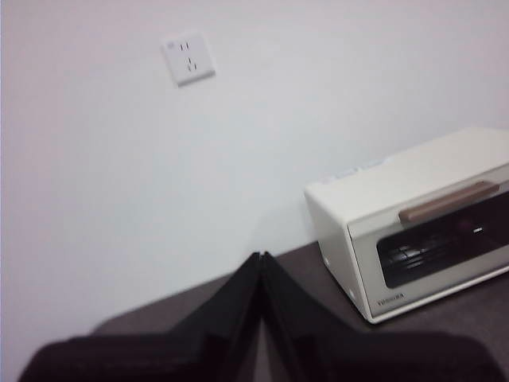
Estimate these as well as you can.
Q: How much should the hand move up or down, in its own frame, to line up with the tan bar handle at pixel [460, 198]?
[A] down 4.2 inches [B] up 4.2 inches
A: [A] down 4.2 inches
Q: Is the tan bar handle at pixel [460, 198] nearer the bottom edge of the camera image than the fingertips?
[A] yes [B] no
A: [B] no
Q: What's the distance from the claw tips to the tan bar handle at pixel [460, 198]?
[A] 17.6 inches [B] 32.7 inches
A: [A] 17.6 inches
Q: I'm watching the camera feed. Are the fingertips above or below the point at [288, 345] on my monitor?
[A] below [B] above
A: [B] above
